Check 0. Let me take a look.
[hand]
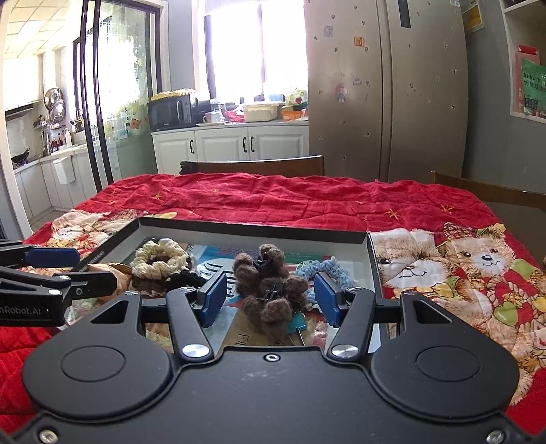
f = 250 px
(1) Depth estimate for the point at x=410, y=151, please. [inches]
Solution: 46.5
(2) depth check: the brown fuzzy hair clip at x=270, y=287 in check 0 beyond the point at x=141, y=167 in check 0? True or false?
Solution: false
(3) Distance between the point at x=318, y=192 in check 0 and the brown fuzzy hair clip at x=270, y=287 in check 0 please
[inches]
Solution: 12.0
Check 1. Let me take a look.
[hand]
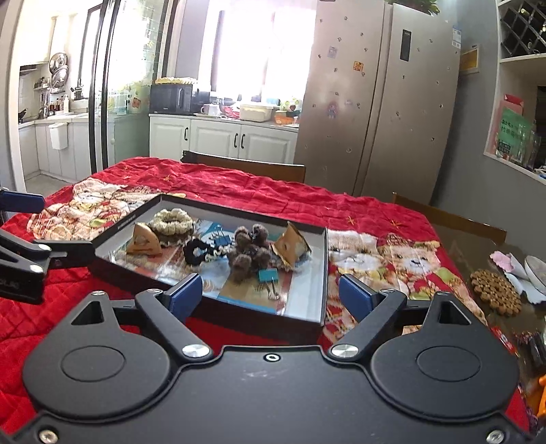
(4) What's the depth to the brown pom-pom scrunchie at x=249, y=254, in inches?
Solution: 13.2
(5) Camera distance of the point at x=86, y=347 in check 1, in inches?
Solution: 1.8
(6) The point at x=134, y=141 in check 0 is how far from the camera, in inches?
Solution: 77.2
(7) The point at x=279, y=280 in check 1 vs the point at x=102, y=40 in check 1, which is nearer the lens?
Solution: point at x=279, y=280 in check 1
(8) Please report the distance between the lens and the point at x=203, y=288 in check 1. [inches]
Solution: 12.0
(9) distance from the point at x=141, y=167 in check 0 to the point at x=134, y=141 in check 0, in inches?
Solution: 9.8
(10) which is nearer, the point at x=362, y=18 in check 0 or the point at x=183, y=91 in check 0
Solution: point at x=362, y=18 in check 0
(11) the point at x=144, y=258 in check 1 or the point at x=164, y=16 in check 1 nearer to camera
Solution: point at x=144, y=258 in check 1
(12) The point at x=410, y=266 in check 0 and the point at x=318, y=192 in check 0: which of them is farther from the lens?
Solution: point at x=318, y=192 in check 0
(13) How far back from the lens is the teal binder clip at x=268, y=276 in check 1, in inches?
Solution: 13.2
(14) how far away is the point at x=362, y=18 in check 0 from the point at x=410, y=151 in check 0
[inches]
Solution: 29.7
